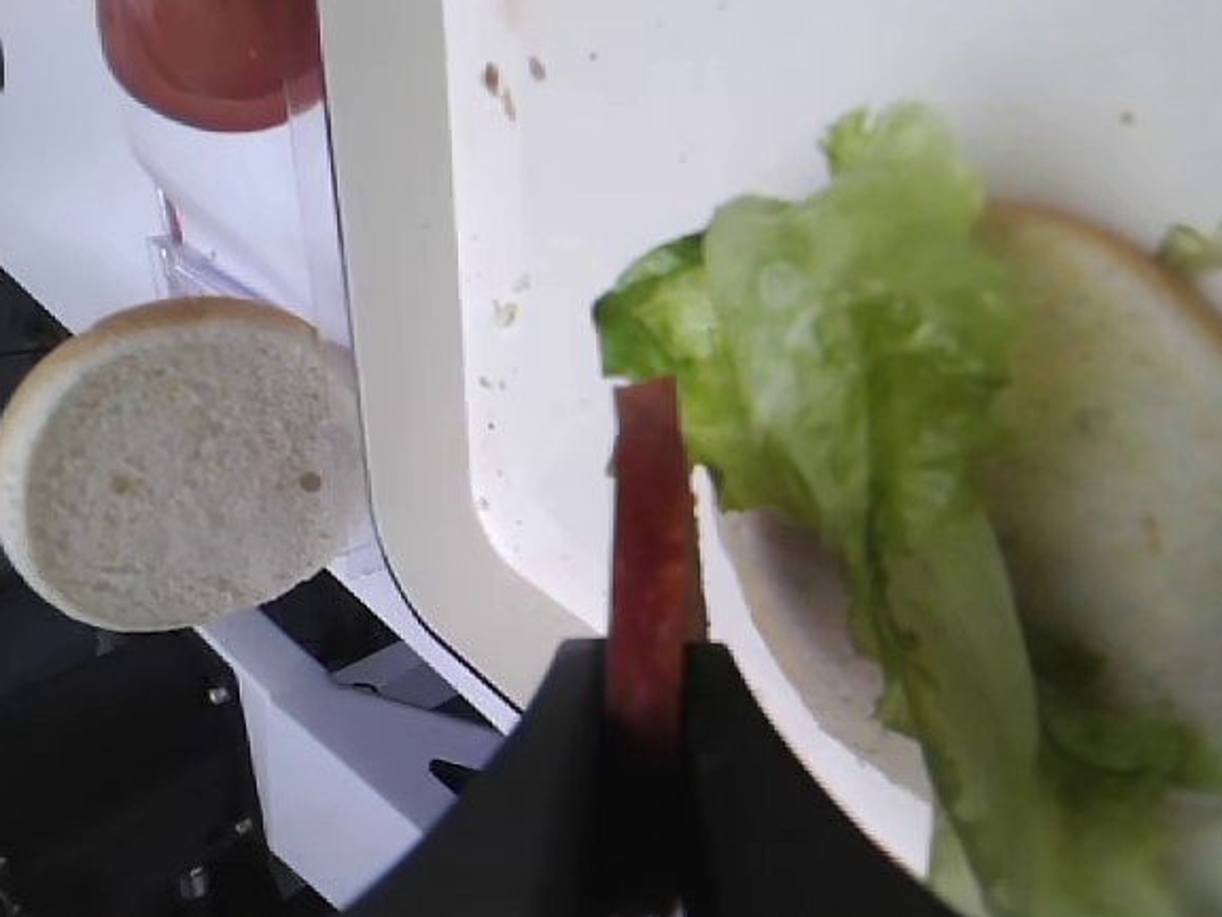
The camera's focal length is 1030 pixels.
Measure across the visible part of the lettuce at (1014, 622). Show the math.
Physical size ≈ 9.9 cm
Endpoints: (742, 197), (1161, 852)
Size in the image = √((1161 - 742)² + (852 - 197)²) = 778 px
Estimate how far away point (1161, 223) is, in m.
0.122
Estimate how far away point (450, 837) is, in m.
0.079
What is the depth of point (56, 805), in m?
0.371
